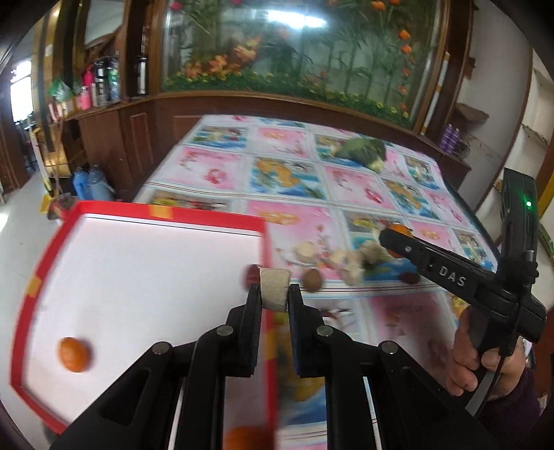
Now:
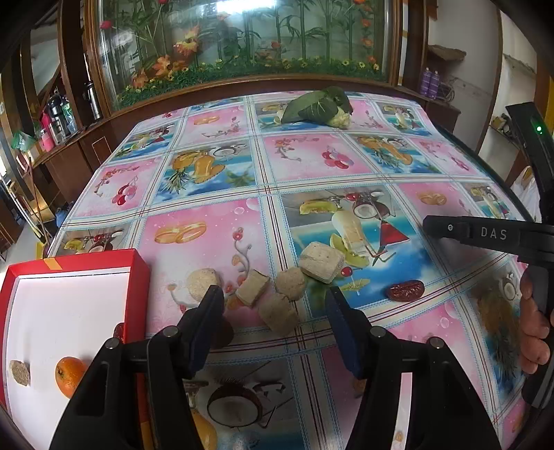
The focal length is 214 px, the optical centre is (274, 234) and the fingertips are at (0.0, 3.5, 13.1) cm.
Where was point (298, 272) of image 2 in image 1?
[360, 254]
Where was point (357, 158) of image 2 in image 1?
[386, 197]
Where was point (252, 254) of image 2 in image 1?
[330, 241]
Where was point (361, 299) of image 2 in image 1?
[387, 277]
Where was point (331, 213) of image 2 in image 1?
[371, 229]
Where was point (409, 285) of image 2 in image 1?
[412, 275]
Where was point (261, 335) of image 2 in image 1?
[339, 284]
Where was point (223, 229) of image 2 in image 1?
[309, 222]
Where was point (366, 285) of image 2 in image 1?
[389, 270]
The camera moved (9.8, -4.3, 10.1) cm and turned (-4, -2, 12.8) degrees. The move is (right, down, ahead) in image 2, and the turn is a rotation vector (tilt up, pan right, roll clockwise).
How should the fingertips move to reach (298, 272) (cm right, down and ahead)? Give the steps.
In image 1: (360, 254)
Lens distortion: too large to triangulate
Depth ≈ 14.1 cm
Right of the camera = (x - centre x) · depth / focal length = (298 - 274) · 14.1 / 214 = 1.6 cm
Down from the camera = (y - centre y) · depth / focal length = (272 - 234) · 14.1 / 214 = 2.5 cm
Offset = (right, down, depth) - fingertips = (1.6, 2.5, 14.1) - (0.0, 3.5, 13.1) = (1.6, -1.0, 1.0) cm
Between the fingers? maybe
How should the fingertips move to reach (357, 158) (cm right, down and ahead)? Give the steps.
In image 1: (386, 197)
Lens distortion: too large to triangulate
Depth ≈ 26.8 cm
Right of the camera ≈ 11.5 cm
Down from the camera ≈ -10.6 cm
Offset = (right, down, depth) - fingertips = (11.5, -10.6, 26.8) - (0.0, 3.5, 13.1) = (11.5, -14.1, 13.7) cm
Between the fingers? no
